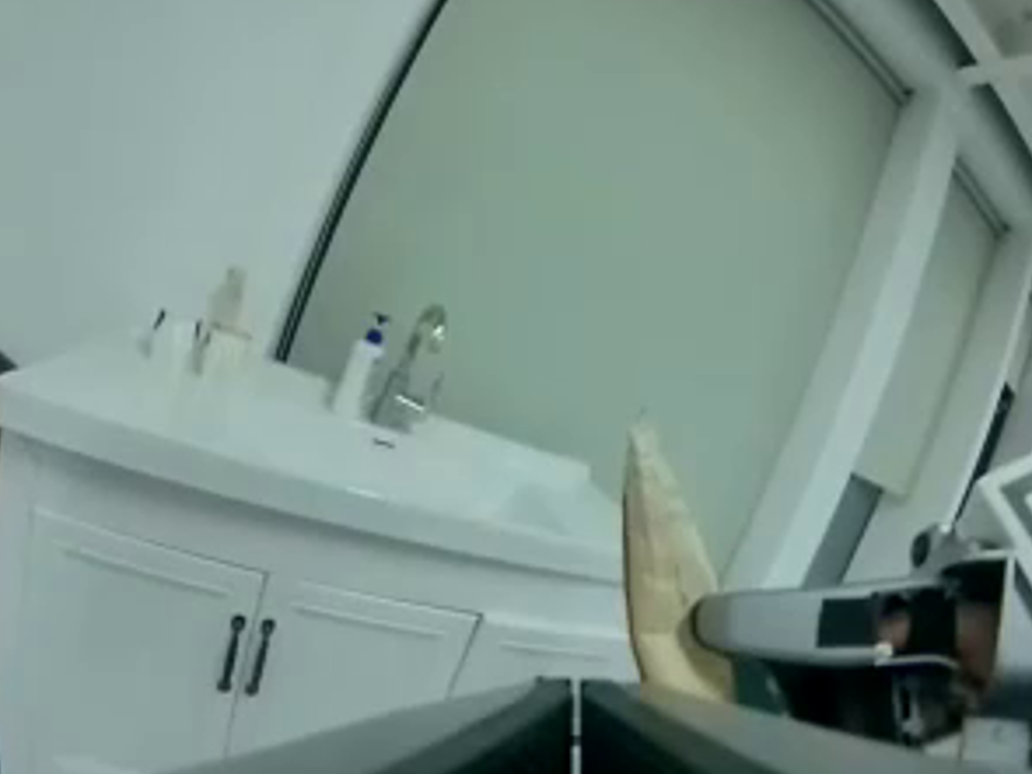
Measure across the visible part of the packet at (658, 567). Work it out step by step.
True size ≈ 4.0 cm
Edges: (623, 574), (709, 558)
Size in pixels = √((709 − 623)² + (574 − 558)²) = 87 px
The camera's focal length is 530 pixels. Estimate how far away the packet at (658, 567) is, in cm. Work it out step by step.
Distance = focal length × true size / size in pixels = 530 × 4.0 / 87 = 24.4 cm
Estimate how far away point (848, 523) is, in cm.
237.7
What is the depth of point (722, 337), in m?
1.55
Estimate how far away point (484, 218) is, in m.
1.18
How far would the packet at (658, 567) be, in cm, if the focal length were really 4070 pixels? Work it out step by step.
Distance = focal length × true size / size in pixels = 4070 × 4.0 / 87 = 187.1 cm
